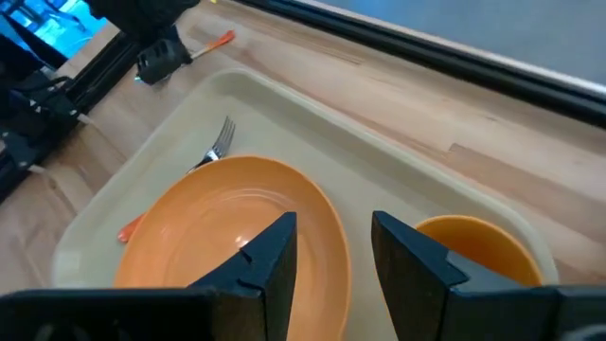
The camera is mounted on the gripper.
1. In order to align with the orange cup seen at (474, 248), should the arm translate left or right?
Confirmed: right.
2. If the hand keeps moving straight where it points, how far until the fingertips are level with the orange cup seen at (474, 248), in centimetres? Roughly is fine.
6 centimetres ahead.
